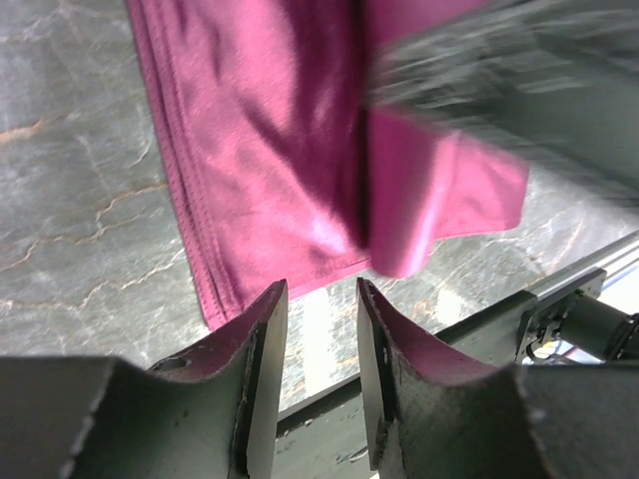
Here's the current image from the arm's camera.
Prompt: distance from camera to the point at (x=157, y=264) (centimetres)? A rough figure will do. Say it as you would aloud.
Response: seventeen centimetres

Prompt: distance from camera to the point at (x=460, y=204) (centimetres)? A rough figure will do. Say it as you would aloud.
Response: twenty-eight centimetres

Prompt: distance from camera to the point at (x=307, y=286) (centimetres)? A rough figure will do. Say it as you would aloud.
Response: twenty-two centimetres

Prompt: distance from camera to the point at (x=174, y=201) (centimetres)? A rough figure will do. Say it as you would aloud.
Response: sixteen centimetres

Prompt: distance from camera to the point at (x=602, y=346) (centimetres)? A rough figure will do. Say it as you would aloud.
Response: forty-three centimetres

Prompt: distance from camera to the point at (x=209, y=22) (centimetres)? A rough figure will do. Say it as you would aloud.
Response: fourteen centimetres

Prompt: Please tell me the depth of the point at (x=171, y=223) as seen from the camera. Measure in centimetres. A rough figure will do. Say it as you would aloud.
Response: sixteen centimetres

